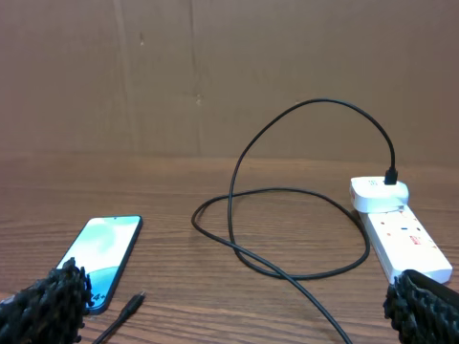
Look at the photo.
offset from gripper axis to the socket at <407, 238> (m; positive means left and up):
-0.18, -0.15
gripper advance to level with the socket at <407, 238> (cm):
22
